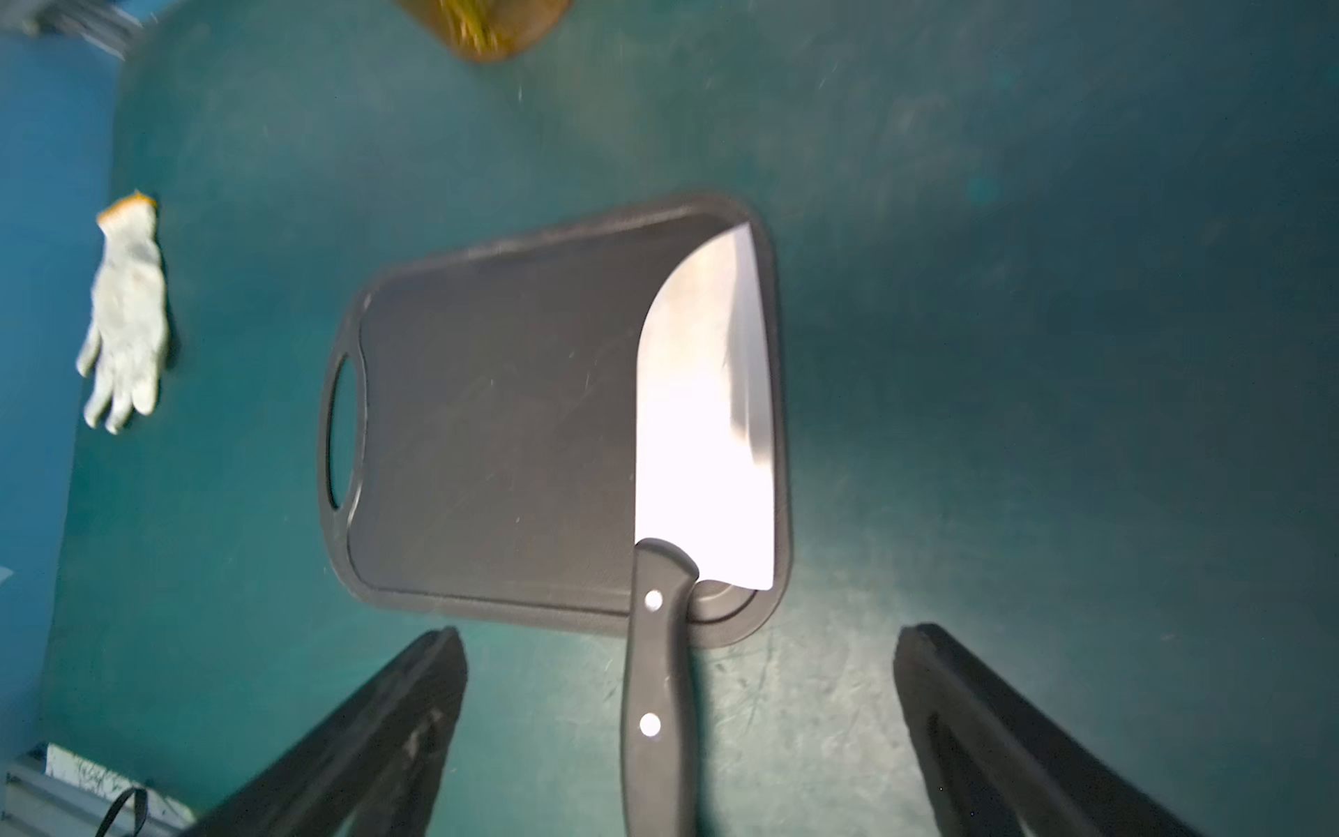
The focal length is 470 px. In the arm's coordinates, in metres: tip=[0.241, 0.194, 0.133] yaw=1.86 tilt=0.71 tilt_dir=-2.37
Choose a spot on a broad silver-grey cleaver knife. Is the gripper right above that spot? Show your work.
Broad silver-grey cleaver knife: at (704, 370)
Spot straight below the gripper: (786, 569)
Error right in the picture ≈ -0.036 m
Error up in the picture ≈ 0.088 m
Picture right, in the arm's axes = (cos(yaw), sin(yaw)) = (cos(1.86), sin(1.86)) = (-0.285, 0.958)
Picture up, in the arm's axes = (-sin(yaw), cos(yaw)) = (-0.958, -0.285)
Move = error right × picture right + error up × picture up = -0.036 × (-0.285, 0.958) + 0.088 × (-0.958, -0.285) = (-0.074, -0.060) m
Target = tip + move = (0.241, 0.194) + (-0.074, -0.060) = (0.167, 0.134) m
Distance to move = √((-0.074)² + (-0.060)²) = 0.095 m
Lined up (within 0.02 m)? 0.095 ≥ 0.02, so no
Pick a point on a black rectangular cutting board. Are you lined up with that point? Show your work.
Black rectangular cutting board: at (481, 524)
Spot straight below the gripper: (786, 569)
Error right in the picture ≈ -0.173 m
Error up in the picture ≈ 0.013 m
Picture right, in the arm's axes = (cos(yaw), sin(yaw)) = (cos(1.86), sin(1.86)) = (-0.285, 0.958)
Picture up, in the arm's axes = (-sin(yaw), cos(yaw)) = (-0.958, -0.285)
Move = error right × picture right + error up × picture up = -0.173 × (-0.285, 0.958) + 0.013 × (-0.958, -0.285) = (0.037, -0.169) m
Target = tip + move = (0.241, 0.194) + (0.037, -0.169) = (0.278, 0.025) m
Distance to move = √(0.037² + (-0.169)²) = 0.173 m
Lined up (within 0.02 m)? 0.173 ≥ 0.02, so no
